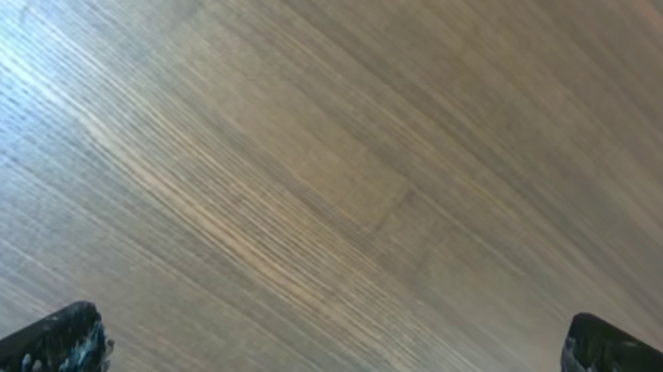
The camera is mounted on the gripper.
The depth at the spot at pixel 499,185 is 328 millimeters.
The distance from the camera to the spot at pixel 29,20 is 241 millimeters.
Ranking the spot at pixel 338,234 and the spot at pixel 590,52 by depth, the farther comes out as the spot at pixel 590,52.
The depth of the spot at pixel 332,241 is 283 millimeters.
From the lens, the spot at pixel 310,67 is about 290 millimeters away.
From where the picture was taken, the spot at pixel 477,87 is about 330 millimeters away.
